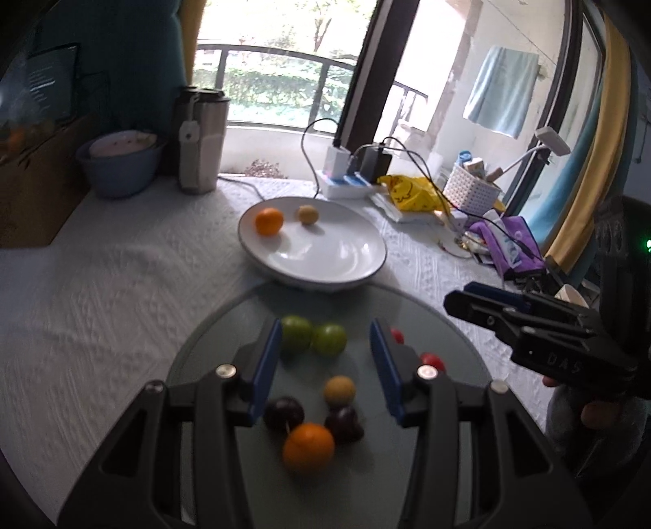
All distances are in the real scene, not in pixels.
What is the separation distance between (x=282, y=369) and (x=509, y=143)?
189.9 centimetres

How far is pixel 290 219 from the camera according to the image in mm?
337

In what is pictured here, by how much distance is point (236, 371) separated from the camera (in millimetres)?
76

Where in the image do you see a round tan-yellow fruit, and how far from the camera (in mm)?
(307, 214), 329 mm

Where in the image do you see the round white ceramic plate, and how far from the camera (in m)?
(313,252), 0.297 m

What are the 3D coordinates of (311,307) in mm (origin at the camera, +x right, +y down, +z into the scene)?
(-11, 44, 241)

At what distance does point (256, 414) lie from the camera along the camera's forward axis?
0.069 meters

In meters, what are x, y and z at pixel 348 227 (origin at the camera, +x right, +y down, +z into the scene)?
(0.035, -0.049, 0.346)

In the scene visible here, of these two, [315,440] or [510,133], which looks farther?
[510,133]

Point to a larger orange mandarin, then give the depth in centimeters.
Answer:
(308, 448), 11.7 centimeters

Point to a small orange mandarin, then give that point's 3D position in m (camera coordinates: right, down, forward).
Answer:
(269, 222), at (-0.064, -0.048, 0.288)

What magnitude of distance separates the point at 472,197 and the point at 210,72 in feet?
5.946

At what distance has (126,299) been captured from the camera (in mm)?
184

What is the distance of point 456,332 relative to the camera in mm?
254

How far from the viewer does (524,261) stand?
0.383 meters

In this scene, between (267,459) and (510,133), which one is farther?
(510,133)

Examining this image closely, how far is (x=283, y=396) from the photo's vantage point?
0.168 meters

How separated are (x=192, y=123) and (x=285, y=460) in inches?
14.48

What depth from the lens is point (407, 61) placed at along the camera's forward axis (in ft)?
4.938

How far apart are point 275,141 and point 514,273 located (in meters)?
1.696

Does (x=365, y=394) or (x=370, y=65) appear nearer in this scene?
(x=365, y=394)
